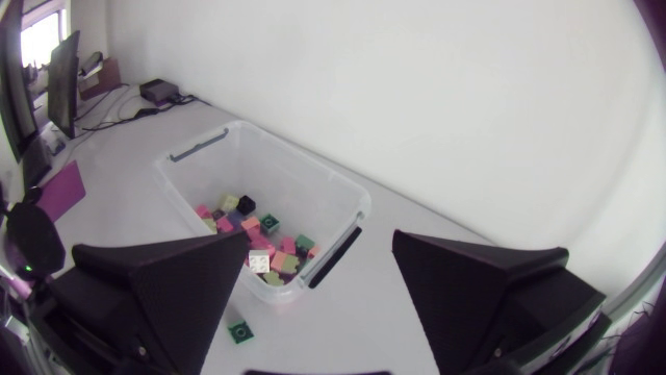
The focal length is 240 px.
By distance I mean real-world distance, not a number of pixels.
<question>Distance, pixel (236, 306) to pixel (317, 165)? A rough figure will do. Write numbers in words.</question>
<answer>Twenty-six centimetres</answer>
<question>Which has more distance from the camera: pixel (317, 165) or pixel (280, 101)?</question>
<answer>Pixel (280, 101)</answer>
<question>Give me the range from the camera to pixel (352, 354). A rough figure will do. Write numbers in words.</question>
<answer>Twenty-nine centimetres</answer>
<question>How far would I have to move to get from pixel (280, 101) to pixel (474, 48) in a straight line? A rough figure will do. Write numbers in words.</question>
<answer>Fifty-two centimetres</answer>
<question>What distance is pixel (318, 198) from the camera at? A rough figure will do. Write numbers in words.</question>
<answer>Thirty-six centimetres</answer>
